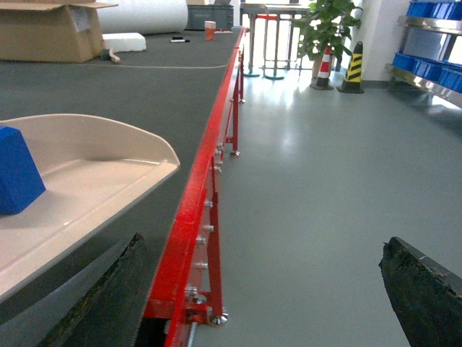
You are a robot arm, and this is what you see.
The gripper's remaining advance to be level with the red edge rail located at (198, 196) is 29.8 centimeters.
In this image, the red edge rail located at (198, 196) sits on the gripper's left.
